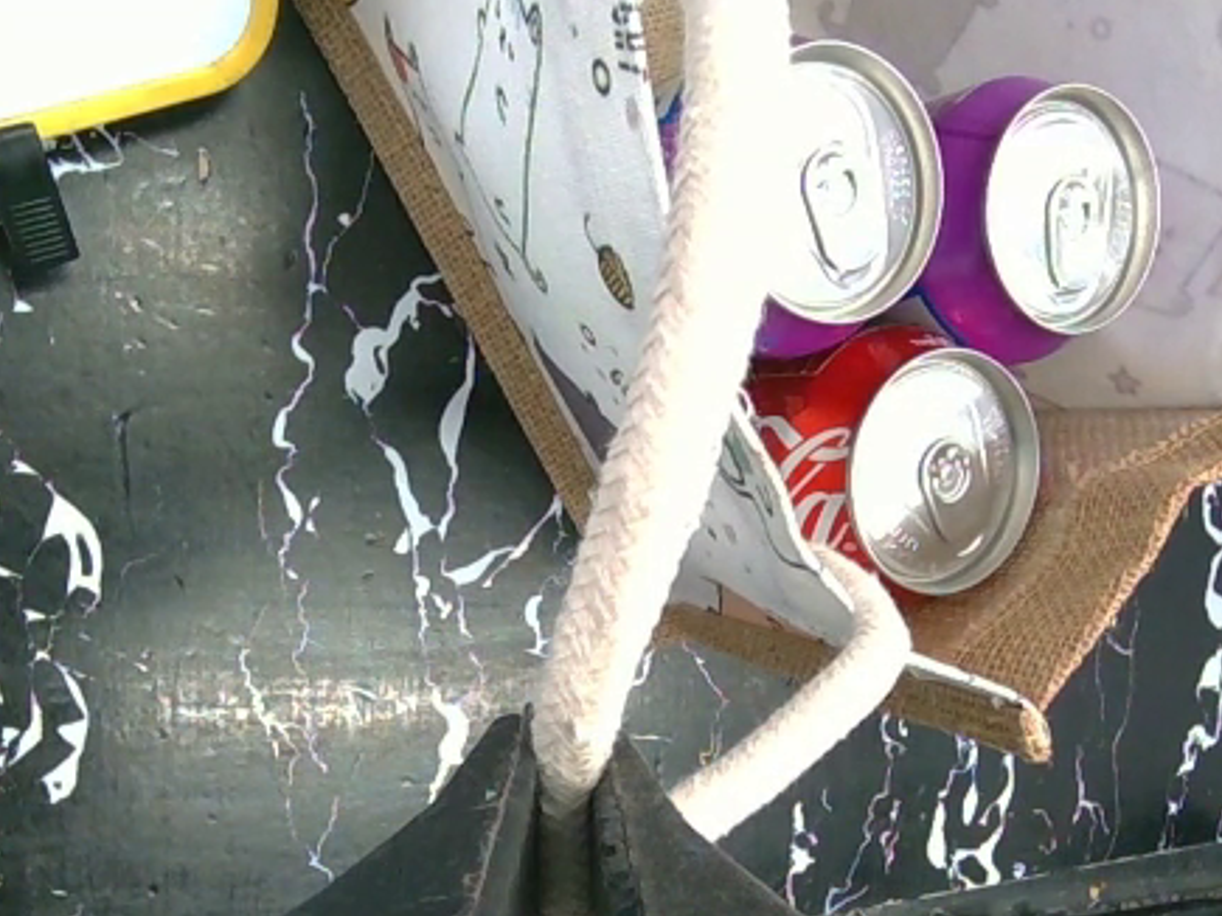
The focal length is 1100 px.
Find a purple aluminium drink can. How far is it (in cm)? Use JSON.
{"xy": [1052, 181], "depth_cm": 23.9}
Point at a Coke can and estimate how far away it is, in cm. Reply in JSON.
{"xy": [900, 439], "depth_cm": 23.0}
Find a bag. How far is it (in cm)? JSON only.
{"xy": [490, 46], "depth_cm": 19.1}
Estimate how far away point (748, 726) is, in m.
0.368
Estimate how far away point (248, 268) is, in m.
0.280
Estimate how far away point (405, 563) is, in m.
0.310
